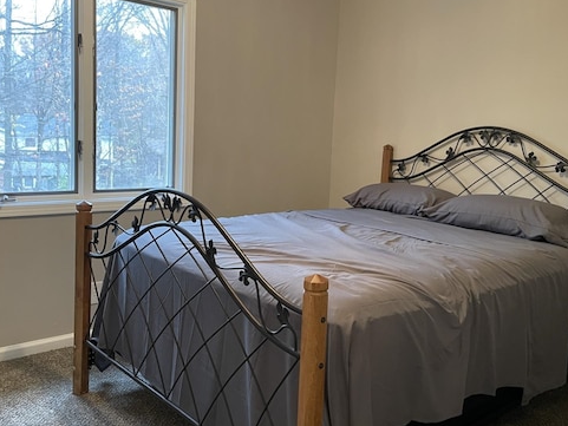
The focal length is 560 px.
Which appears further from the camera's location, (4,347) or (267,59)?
(267,59)

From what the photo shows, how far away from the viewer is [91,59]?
310 cm

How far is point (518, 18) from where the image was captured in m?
3.17

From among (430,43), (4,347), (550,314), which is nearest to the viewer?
(550,314)

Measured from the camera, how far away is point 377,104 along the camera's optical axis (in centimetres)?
397

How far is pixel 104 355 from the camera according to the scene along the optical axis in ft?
8.08

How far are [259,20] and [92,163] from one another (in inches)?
57.8

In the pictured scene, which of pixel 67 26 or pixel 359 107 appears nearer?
pixel 67 26

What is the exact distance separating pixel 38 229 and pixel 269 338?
192cm

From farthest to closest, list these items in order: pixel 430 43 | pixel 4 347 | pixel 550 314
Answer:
pixel 430 43
pixel 4 347
pixel 550 314

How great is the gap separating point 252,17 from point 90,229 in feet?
6.36

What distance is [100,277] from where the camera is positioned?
326 centimetres

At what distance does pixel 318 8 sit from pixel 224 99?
1.07 meters

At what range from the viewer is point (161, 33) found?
3.40 m

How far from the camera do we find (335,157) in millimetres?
4302

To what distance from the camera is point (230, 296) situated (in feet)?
5.92

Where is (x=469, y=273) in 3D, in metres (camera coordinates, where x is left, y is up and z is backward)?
(-0.67, -0.22, -2.03)

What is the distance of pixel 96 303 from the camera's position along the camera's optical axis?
324 centimetres

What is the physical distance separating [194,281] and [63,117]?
159 cm

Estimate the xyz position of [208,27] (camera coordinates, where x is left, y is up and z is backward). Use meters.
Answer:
(0.47, 1.16, -3.48)

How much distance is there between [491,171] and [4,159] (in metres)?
2.75

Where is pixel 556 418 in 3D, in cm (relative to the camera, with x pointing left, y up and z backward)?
(-124, -93, -255)
